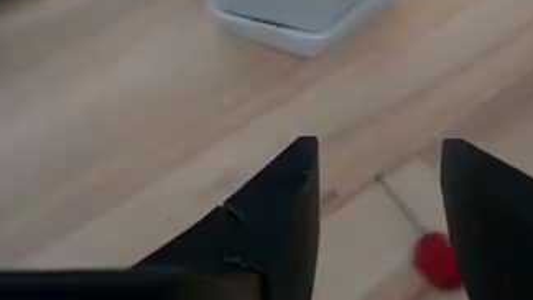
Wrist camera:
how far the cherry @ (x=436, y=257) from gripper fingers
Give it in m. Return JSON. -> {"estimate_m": 0.177}
